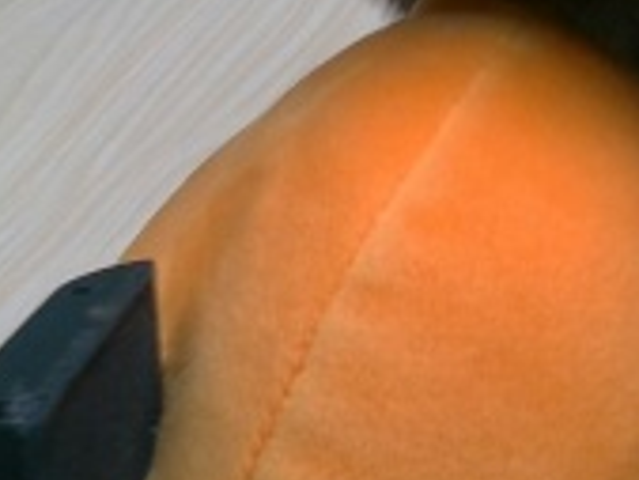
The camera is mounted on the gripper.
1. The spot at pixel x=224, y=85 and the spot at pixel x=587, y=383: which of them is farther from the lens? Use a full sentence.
From the camera's viewpoint, the farther of the spot at pixel x=224, y=85 and the spot at pixel x=587, y=383 is the spot at pixel x=224, y=85.
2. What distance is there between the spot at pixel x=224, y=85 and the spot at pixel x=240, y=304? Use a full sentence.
distance from the spot at pixel x=224, y=85 to the spot at pixel x=240, y=304 is roughly 10.1 in
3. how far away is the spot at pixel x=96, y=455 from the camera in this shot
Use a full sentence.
The camera is separated from the spot at pixel x=96, y=455 by 2.9 in.
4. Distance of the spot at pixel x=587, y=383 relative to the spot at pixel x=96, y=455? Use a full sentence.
The distance from the spot at pixel x=96, y=455 to the spot at pixel x=587, y=383 is 1.9 in.
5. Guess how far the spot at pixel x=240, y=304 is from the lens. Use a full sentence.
The spot at pixel x=240, y=304 appears at a camera distance of 3.4 in.
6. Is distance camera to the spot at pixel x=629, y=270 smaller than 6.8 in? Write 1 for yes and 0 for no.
1
